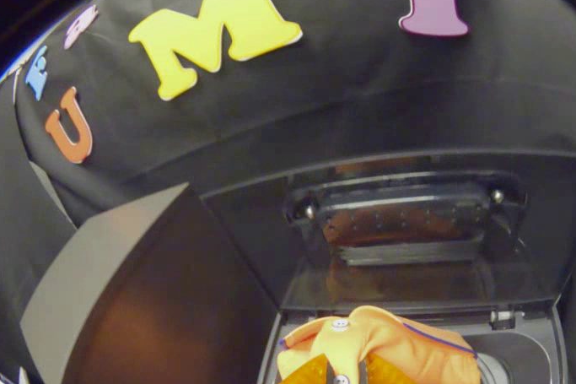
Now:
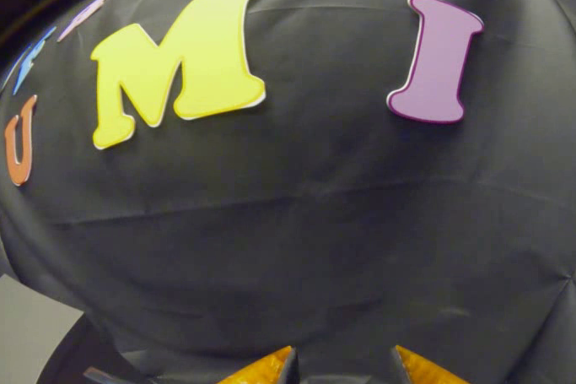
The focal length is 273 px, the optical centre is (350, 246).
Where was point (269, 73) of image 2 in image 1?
[298, 19]
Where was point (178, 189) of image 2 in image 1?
[246, 113]
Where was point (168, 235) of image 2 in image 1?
[242, 154]
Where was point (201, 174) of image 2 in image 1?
[265, 97]
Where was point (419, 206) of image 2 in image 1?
[449, 99]
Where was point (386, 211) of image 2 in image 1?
[422, 105]
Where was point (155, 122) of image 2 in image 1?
[215, 68]
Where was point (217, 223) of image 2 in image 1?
[284, 133]
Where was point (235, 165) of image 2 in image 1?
[292, 86]
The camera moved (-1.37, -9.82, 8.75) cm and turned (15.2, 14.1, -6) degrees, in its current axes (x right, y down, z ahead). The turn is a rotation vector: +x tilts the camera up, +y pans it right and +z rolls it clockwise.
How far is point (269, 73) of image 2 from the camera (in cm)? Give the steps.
Match in image 1: (298, 19)
Lens distortion: too large to triangulate
Depth by eye ≈ 26.7 cm
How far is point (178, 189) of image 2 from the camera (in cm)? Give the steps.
Match in image 1: (246, 113)
Lens distortion: too large to triangulate
Depth by eye ≈ 35.3 cm
